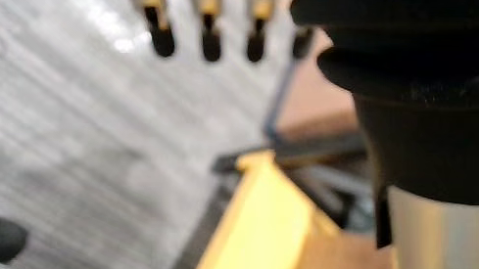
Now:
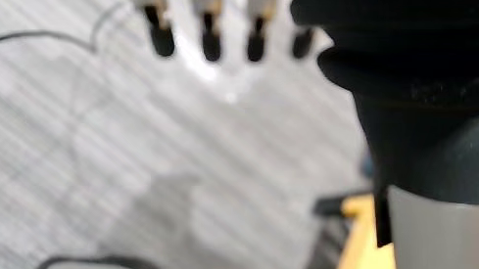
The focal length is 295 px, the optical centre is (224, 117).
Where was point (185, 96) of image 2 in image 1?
[73, 41]
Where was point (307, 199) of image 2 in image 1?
[207, 157]
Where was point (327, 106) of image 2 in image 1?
[236, 66]
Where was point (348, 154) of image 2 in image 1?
[253, 114]
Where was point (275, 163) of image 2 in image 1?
[176, 121]
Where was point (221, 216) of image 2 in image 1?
[111, 174]
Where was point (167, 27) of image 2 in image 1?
on the gripper
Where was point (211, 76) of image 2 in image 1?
[107, 22]
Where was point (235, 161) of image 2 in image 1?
[131, 117]
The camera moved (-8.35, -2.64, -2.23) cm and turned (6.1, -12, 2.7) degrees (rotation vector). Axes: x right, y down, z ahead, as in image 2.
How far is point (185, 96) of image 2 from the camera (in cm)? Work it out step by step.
In image 1: (73, 41)
Lens distortion: small
Without the rotation = (73, 41) rotated by (-6.1, 12, -2.7) degrees = (144, 83)
Disparity in x = 144 - 185 = -41 px
Pixels from centre = 144 - 224 = -80 px
Depth = (focal length × move right - pixels from centre × move ahead) / disparity = (295 × (-8.35) - (-80) × (-2.23)) / (-41) = (-2463.25 - 178.4) / (-41) = -2641.65 / (-41) = 64.4 cm
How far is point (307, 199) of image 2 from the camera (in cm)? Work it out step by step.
In image 1: (207, 157)
Lens distortion: small
Without the rotation = (207, 157) rotated by (-6.1, 12, -2.7) degrees = (272, 190)
Disparity in x = 272 - 307 = -35 px
Pixels from centre = 272 - 224 = 48 px
Depth = (focal length × move right - pixels from centre × move ahead) / disparity = (295 × (-8.35) - 48 × (-2.23)) / (-35) = (-2463.25 - (-107.04)) / (-35) = -2356.21 / (-35) = 67.3 cm
